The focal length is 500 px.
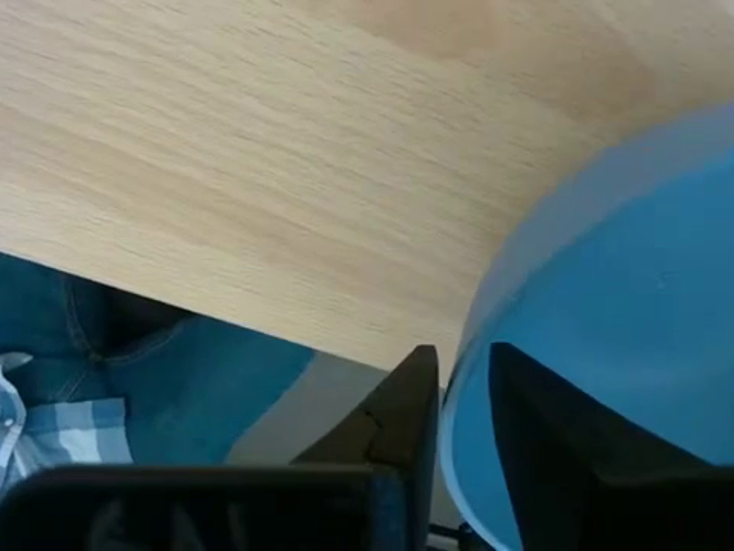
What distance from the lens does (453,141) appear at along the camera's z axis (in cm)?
14.1

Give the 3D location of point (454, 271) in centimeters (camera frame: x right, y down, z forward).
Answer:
(3.0, -0.1, 16.6)

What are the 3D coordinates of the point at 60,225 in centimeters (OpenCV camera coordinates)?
(-10.5, -1.7, 17.9)

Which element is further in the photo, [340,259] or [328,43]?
[340,259]

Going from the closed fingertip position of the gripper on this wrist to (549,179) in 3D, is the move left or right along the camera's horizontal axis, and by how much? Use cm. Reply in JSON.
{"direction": "right", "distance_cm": 3.4}

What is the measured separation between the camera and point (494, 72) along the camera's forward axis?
0.129 meters

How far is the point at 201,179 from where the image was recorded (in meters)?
0.164

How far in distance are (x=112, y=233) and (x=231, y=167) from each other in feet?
0.174

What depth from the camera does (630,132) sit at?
0.131m

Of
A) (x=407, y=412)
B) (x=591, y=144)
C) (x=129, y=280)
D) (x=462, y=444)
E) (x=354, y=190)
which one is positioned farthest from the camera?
(x=129, y=280)

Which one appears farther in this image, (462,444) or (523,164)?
(523,164)

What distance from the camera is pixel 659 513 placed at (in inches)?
1.67

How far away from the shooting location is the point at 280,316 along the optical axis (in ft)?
0.633

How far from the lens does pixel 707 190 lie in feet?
0.384

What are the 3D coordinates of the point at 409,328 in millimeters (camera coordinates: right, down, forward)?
(16, 20, 186)

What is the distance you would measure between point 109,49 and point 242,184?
0.049 m

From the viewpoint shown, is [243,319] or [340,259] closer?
[340,259]

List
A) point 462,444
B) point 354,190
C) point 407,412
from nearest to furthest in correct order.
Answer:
point 407,412
point 462,444
point 354,190

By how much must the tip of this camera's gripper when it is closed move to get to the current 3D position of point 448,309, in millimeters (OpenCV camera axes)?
(9, -7, 69)

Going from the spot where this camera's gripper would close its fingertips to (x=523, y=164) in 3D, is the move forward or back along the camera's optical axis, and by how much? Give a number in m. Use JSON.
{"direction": "forward", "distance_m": 0.034}

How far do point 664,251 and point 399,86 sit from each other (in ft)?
0.279

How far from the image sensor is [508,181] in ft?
0.476

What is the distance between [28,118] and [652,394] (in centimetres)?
20.6

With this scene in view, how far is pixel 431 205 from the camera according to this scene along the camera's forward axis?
6.02 inches

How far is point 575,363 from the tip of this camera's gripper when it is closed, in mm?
53

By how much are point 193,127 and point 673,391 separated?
165mm

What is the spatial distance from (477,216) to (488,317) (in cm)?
7.2
